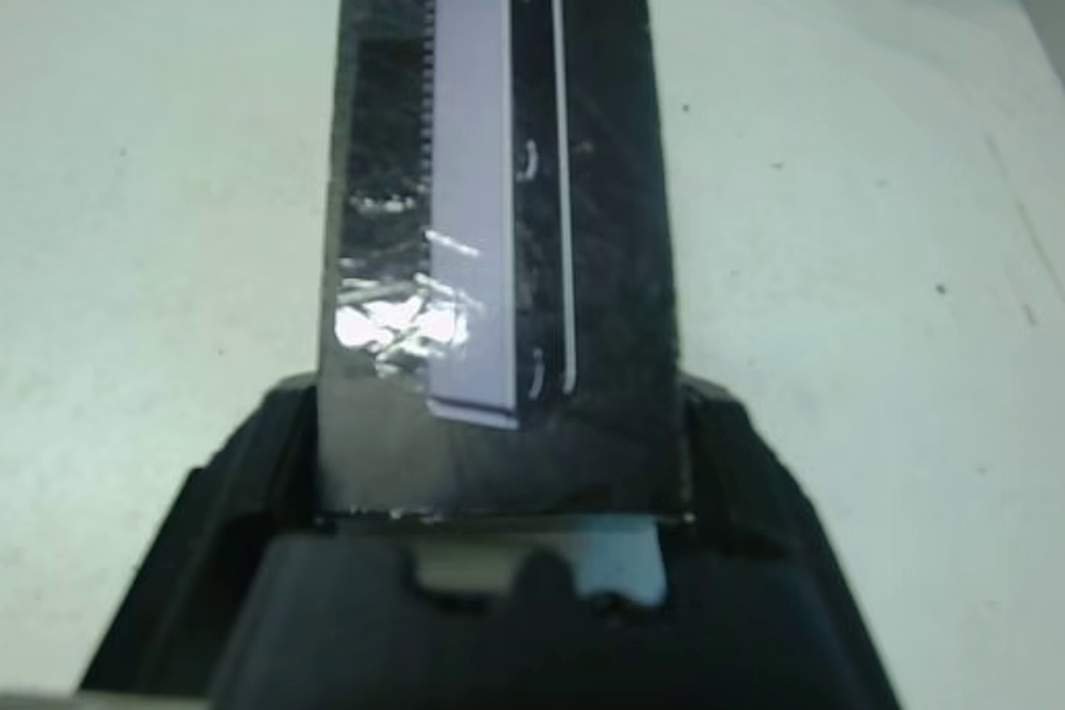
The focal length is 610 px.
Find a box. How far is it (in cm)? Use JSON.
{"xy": [502, 374], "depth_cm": 9.1}
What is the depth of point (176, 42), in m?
0.15
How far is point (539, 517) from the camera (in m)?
0.09
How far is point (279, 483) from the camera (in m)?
0.08
